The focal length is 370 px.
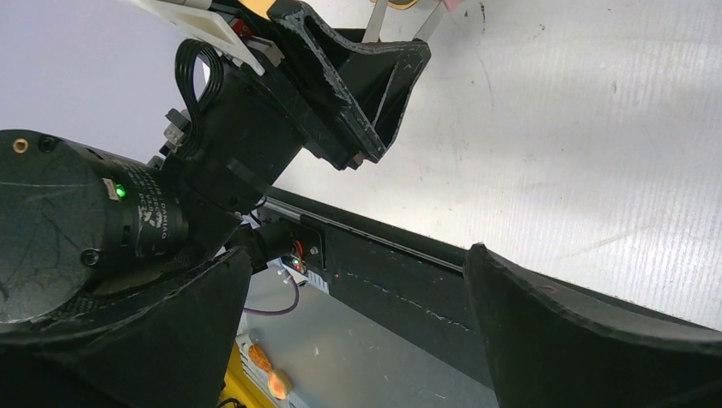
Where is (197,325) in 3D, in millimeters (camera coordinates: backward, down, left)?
(-100, 33, 45)

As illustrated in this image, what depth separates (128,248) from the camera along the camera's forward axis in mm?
134

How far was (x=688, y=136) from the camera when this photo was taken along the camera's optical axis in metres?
0.254

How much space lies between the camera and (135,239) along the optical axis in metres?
0.137

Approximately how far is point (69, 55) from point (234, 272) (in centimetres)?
73.7

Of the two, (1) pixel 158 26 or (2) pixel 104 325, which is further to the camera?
(1) pixel 158 26

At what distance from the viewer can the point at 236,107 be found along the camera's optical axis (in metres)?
0.183

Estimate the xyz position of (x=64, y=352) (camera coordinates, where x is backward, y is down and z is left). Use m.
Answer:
(-0.056, 0.023, 0.046)

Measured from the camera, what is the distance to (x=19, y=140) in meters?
0.119

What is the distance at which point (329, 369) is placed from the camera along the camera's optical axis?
0.700m

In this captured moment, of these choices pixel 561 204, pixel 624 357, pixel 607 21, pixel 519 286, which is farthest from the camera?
pixel 561 204

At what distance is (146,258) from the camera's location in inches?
5.86

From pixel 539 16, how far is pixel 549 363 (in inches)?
12.01

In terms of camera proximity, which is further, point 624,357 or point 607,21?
point 607,21

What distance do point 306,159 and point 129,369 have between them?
52.1cm

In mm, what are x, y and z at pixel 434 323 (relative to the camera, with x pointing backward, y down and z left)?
(-471, 153, -94)

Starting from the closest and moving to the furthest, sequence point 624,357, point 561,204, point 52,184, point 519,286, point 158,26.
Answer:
point 624,357 < point 519,286 < point 52,184 < point 561,204 < point 158,26

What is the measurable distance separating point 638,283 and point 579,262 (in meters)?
0.045

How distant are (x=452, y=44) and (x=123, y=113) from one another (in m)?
0.649

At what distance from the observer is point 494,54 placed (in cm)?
33.3

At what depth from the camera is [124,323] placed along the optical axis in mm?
73

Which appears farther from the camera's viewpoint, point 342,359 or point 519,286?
point 342,359

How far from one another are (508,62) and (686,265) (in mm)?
211
